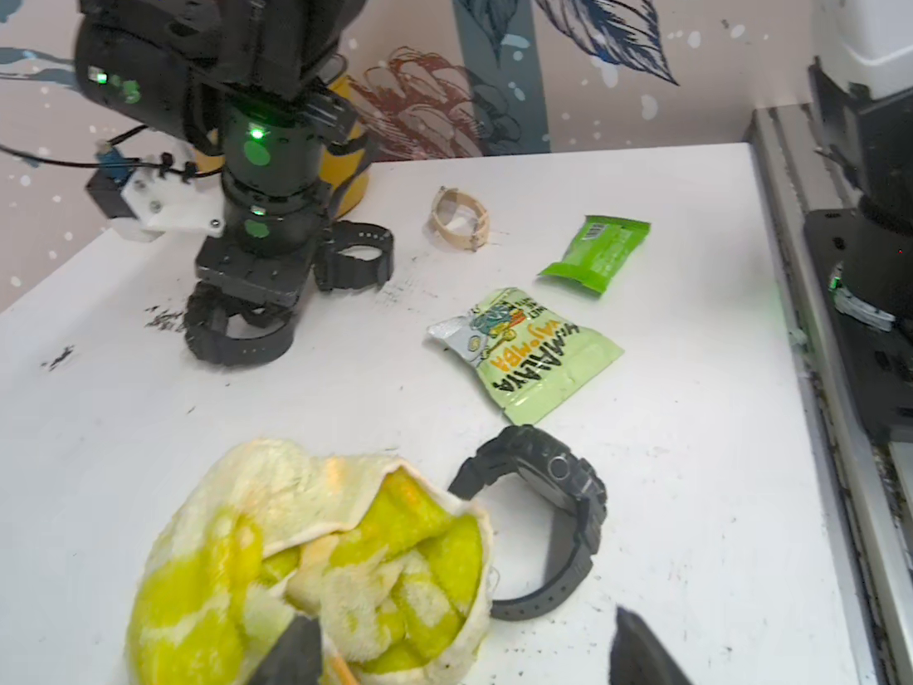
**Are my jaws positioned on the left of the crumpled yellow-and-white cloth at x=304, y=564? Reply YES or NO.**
NO

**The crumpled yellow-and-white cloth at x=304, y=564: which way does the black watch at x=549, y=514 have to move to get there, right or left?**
left

